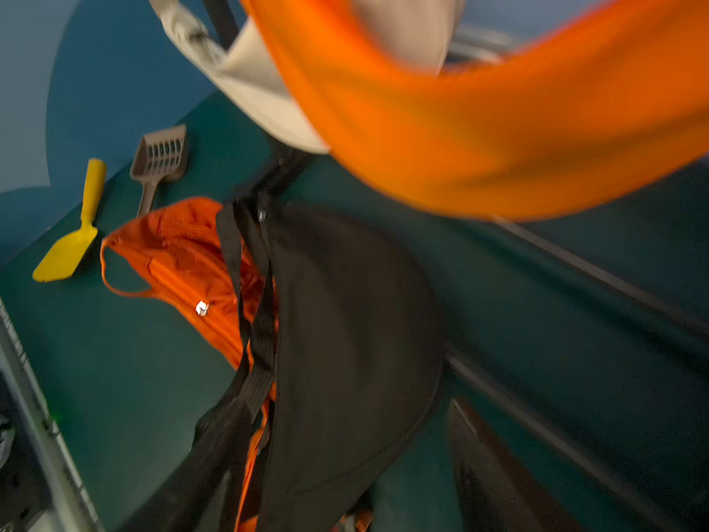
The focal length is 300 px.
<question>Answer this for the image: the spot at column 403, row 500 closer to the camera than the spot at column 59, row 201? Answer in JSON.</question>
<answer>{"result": true}</answer>
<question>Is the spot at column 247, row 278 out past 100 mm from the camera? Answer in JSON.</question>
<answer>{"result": true}</answer>
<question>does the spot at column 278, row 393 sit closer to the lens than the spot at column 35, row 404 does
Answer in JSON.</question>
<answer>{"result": true}</answer>
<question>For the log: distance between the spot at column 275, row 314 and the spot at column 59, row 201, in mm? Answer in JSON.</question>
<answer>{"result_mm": 524}</answer>
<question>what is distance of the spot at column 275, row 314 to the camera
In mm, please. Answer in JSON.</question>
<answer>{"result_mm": 318}</answer>
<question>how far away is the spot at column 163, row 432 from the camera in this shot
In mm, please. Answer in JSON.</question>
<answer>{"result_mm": 326}</answer>
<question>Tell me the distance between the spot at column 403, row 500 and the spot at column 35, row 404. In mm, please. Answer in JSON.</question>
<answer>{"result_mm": 449}</answer>
